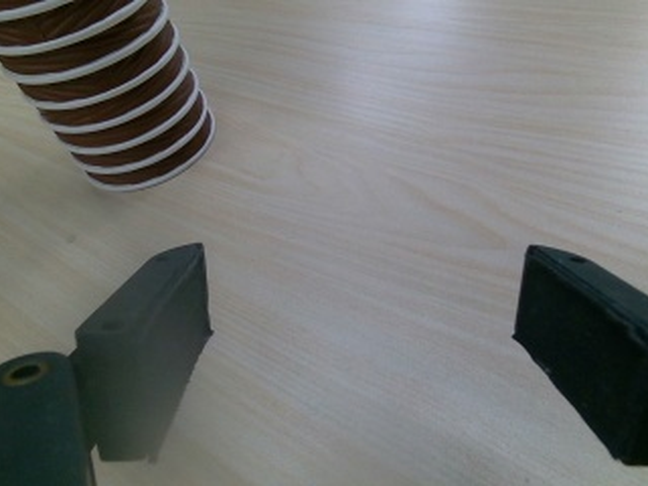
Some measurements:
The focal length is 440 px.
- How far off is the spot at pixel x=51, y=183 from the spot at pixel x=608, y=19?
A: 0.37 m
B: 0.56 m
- A
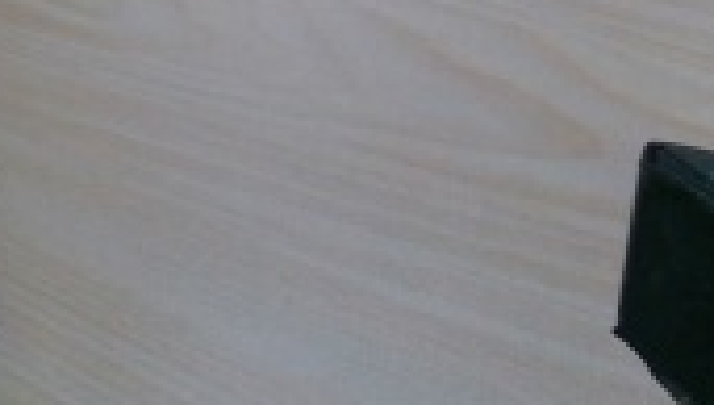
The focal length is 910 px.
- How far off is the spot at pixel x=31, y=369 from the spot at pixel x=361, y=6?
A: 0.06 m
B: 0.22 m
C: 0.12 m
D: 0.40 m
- C
